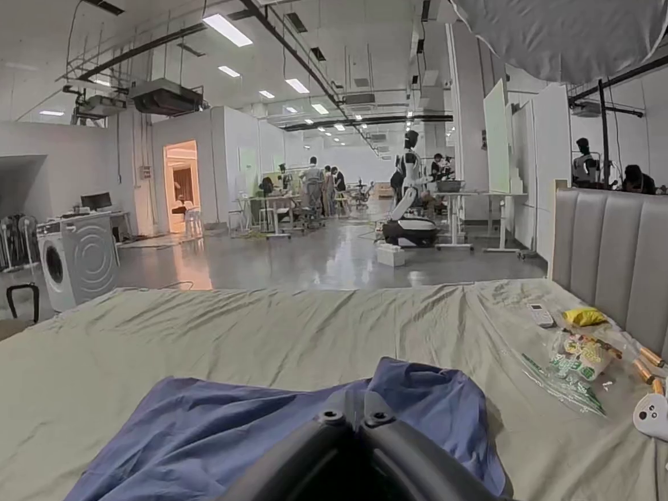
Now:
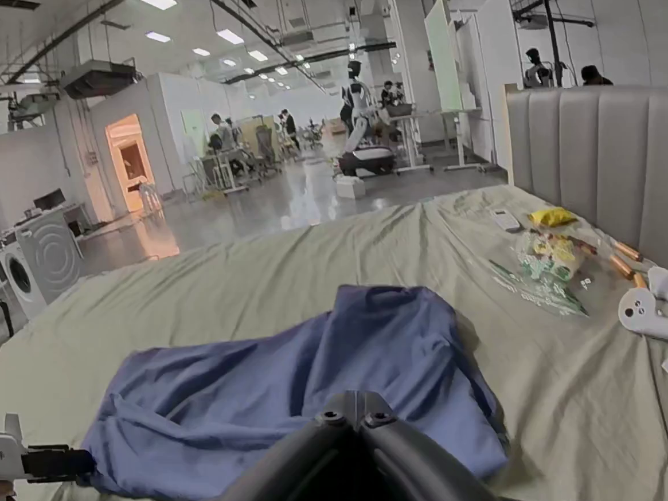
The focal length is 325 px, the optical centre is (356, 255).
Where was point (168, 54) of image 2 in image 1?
[236, 90]
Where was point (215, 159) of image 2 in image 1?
[263, 201]
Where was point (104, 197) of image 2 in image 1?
[149, 212]
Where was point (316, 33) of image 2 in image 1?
[378, 96]
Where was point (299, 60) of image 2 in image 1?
[358, 120]
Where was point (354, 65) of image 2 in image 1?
[411, 136]
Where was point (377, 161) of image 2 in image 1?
[420, 233]
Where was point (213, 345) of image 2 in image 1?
[251, 389]
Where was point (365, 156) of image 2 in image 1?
[409, 226]
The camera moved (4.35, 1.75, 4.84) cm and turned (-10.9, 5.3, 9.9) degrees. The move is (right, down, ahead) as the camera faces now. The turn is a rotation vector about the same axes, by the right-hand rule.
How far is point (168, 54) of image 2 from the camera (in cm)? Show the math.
In image 1: (236, 90)
Lens distortion: too large to triangulate
Depth by eye ~ 609.1 cm
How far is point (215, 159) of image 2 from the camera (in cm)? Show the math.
In image 1: (263, 201)
Lens distortion: too large to triangulate
Depth by eye ~ 588.0 cm
